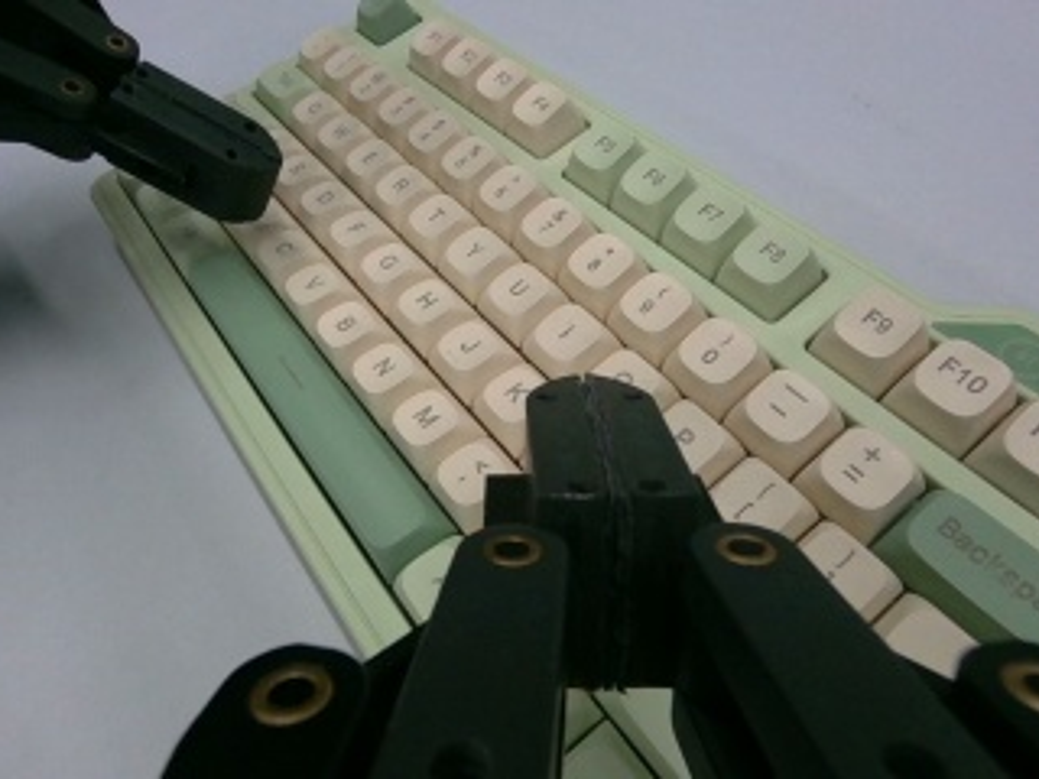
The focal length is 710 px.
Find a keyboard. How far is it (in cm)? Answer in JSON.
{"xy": [495, 248], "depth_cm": 18.6}
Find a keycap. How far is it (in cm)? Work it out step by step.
Position in the image: (995, 582)
Opposite edges: (974, 633), (1035, 553)
Size in pixels = sqrt((1035 - 974)^2 + (633 - 553)^2) = 101 px
Actual size ≈ 1.7 cm
Depth = focal length * actual size / size in pixels = 710 * 1.7 / 101 = 12.0 cm
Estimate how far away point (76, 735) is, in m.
0.159
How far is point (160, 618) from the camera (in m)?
0.170
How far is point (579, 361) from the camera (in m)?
0.164
